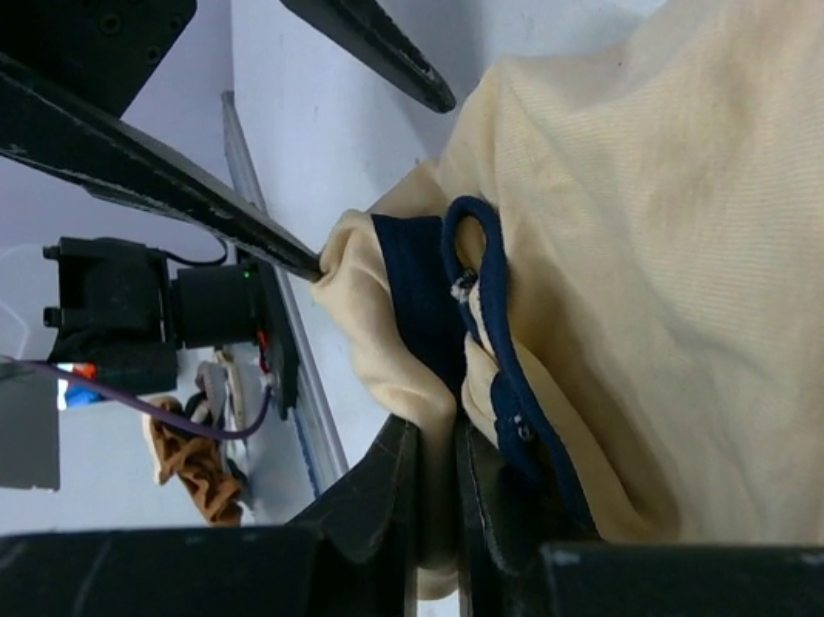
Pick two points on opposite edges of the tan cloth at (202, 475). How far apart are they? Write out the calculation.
Actual size: about 15.3 cm
Edges: (148, 429), (239, 506)
Size in pixels = sqrt((239 - 148)^2 + (506 - 429)^2) = 119 px
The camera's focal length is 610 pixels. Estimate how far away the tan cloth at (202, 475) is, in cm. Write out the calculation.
Distance from the camera = focal length * actual size / size in pixels = 610 * 15.3 / 119 = 78.4 cm
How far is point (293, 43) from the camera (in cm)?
32.2
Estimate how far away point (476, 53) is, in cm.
14.0
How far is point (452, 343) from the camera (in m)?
0.131
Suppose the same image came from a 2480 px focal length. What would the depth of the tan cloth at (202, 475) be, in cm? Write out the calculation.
Distance from the camera = focal length * actual size / size in pixels = 2480 * 15.3 / 119 = 318.9 cm
